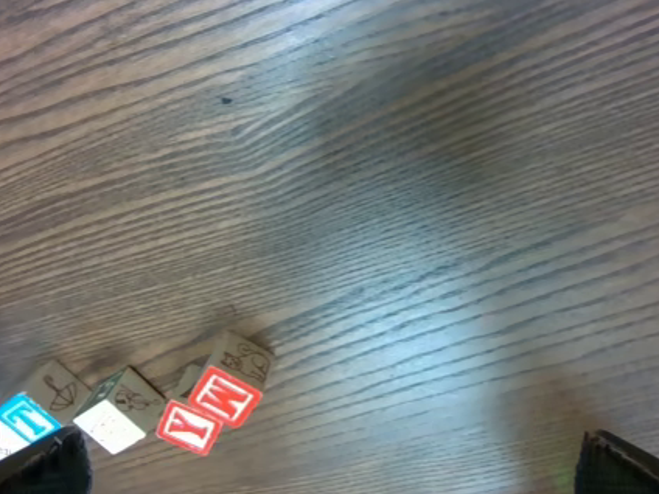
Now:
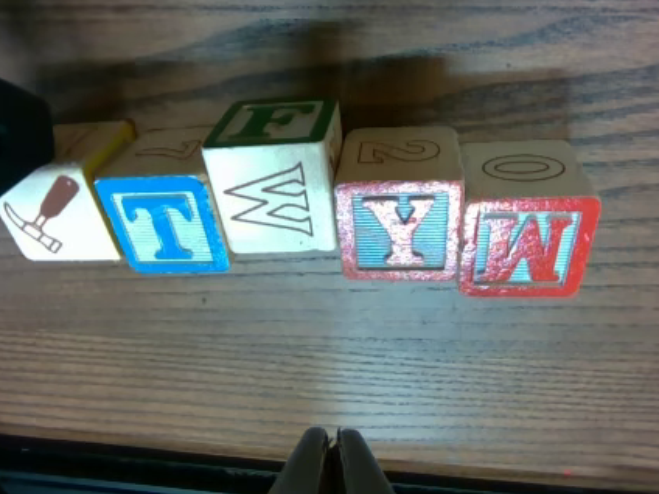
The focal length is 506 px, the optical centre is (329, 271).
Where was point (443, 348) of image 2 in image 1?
[264, 478]
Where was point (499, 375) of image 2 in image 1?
[304, 486]
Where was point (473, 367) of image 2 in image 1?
[287, 485]
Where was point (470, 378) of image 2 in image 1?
[291, 492]
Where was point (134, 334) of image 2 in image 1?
out of view
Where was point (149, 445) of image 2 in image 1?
out of view
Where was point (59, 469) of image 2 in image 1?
out of view
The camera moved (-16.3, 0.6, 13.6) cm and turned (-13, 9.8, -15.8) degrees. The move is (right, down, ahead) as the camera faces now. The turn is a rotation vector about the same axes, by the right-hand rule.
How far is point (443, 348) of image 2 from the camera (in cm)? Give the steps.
In image 1: (264, 478)
Lens distortion: small
Corrected for the turn = (264, 478) rotated by (13, -9.8, 15.8) degrees = (142, 324)
Parallax in x = 142 - 443 = -301 px
Pixels from centre = 142 - 329 = -187 px
Depth = (focal length * move right - pixels from centre * move ahead) / parallax = (506 * (-16.3) - (-187) * 13.6) / (-301) = (-8247.8 - (-2543.2)) / (-301) = -5704.6 / (-301) = 19.0 cm
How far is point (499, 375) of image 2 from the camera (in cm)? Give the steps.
In image 1: (304, 486)
Lens distortion: small
Corrected for the turn = (304, 486) rotated by (13, -9.8, 15.8) degrees = (180, 340)
Parallax in x = 180 - 499 = -319 px
Pixels from centre = 180 - 329 = -149 px
Depth = (focal length * move right - pixels from centre * move ahead) / parallax = (506 * (-16.3) - (-149) * 13.6) / (-319) = (-8247.8 - (-2026.4)) / (-319) = -6221.4 / (-319) = 19.5 cm
